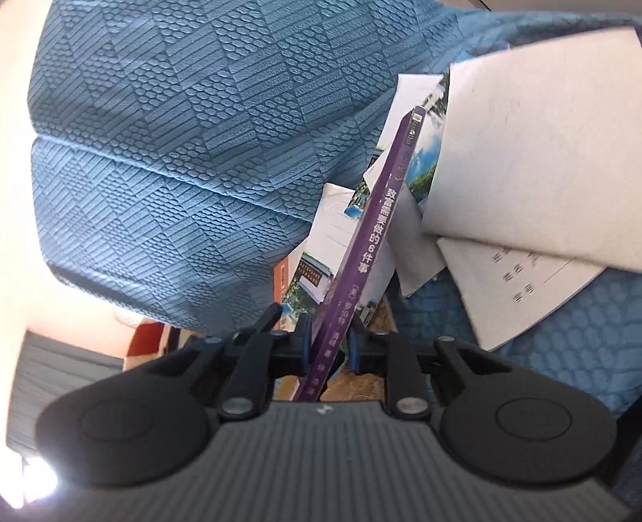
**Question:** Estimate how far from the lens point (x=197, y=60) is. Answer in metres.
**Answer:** 0.238

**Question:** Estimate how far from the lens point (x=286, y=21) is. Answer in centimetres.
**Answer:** 23.4

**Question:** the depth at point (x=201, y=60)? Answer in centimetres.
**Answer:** 24.0

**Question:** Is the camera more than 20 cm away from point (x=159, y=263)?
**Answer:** Yes

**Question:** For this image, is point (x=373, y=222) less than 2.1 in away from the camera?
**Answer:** No

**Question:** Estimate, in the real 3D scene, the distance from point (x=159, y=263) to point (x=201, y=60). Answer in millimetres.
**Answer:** 335

